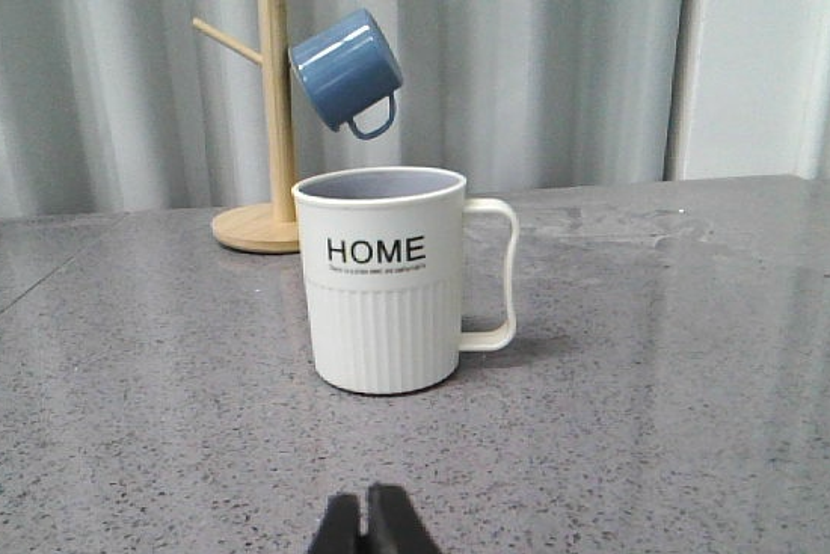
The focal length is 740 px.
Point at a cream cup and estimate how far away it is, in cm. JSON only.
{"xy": [384, 278], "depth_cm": 33.7}
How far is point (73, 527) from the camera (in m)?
0.277
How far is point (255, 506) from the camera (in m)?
0.284
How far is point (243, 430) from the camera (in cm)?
33.8
